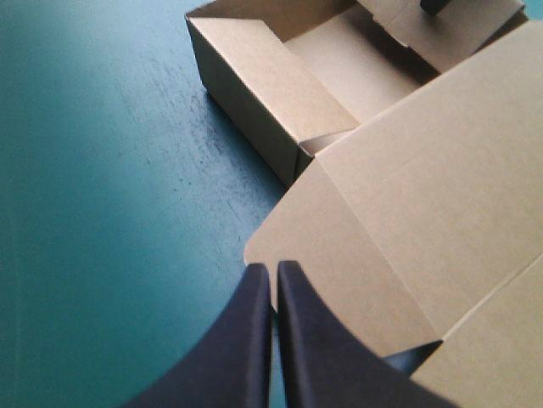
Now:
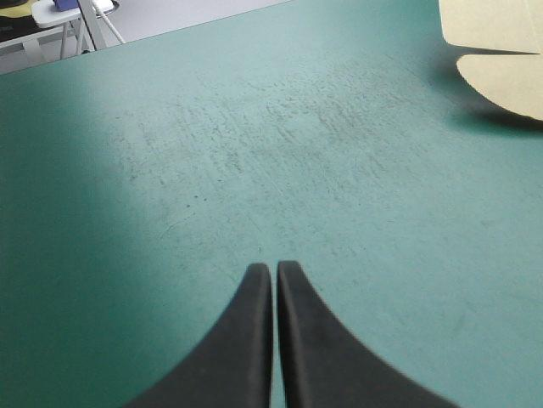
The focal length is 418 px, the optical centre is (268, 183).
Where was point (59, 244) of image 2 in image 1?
[64, 226]
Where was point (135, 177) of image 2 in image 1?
[121, 153]
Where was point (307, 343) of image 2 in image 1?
on the gripper
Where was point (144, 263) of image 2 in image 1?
[142, 248]
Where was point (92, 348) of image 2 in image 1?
[110, 325]
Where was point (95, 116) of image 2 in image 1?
[69, 70]
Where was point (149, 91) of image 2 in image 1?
[121, 36]
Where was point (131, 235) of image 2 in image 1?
[126, 219]
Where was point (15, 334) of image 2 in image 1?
[45, 312]
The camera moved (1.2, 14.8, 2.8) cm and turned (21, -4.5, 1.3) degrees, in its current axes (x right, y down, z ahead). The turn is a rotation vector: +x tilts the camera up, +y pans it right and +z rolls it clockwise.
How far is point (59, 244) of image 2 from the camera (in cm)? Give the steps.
Same point in image 1: (64, 226)
Lens distortion: small
Without the rotation = (64, 226) rotated by (-21, 4.5, -1.3) degrees = (86, 395)
Shift in y = 395 - 244 = 151 px
Pixels from centre = 395 - 183 = 212 px
Depth = (focal length * move down - pixels from centre * move ahead) / shift = (418 * 14.8 - 212 * 2.8) / 151 = (6186.4 - 593.6) / 151 = 5592.8 / 151 = 37.0 cm
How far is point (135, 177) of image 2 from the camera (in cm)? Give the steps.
Same point in image 1: (121, 153)
Lens distortion: small
Without the rotation = (121, 153) rotated by (-21, 4.5, -1.3) degrees = (153, 312)
Shift in y = 312 - 177 = 135 px
Pixels from centre = 312 - 183 = 129 px
Depth = (focal length * move down - pixels from centre * move ahead) / shift = (418 * 14.8 - 129 * 2.8) / 135 = (6186.4 - 361.2) / 135 = 5825.2 / 135 = 43.1 cm
